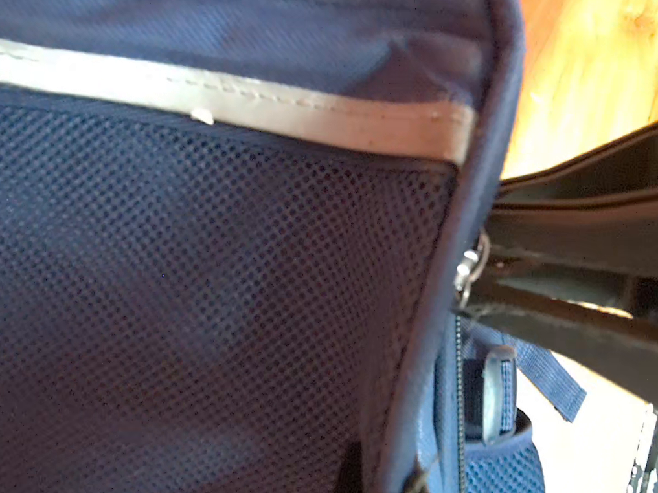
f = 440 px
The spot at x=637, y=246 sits 7 cm from the camera.
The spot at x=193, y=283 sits 10 cm from the camera.
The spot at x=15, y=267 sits 10 cm from the camera.
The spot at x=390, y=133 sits 7 cm from the camera.
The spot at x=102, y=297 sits 10 cm from the camera.
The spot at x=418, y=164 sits 7 cm from the camera.
